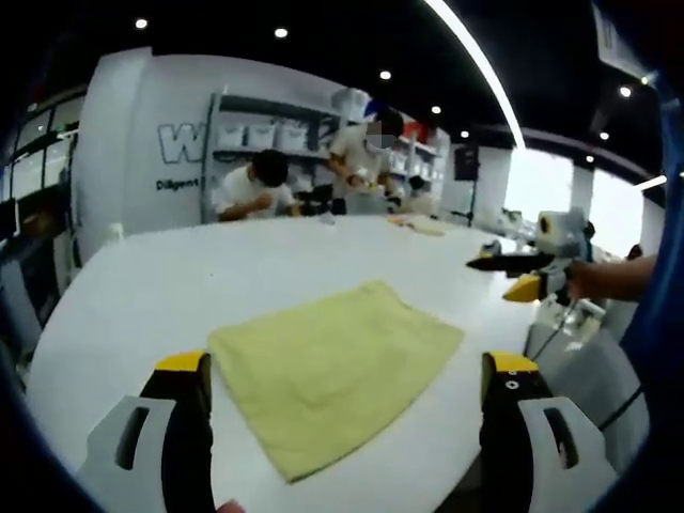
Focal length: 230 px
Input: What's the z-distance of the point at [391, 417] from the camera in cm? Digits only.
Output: 14.8
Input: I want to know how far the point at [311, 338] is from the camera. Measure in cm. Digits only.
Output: 22.2
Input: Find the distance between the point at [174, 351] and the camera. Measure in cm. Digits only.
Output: 20.1
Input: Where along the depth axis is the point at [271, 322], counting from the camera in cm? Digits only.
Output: 24.4
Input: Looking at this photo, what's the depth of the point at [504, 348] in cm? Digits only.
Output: 18.1
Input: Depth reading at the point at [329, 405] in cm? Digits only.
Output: 16.1
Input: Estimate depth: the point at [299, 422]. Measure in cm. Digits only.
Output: 14.8
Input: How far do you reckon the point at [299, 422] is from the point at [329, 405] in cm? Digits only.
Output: 3.0
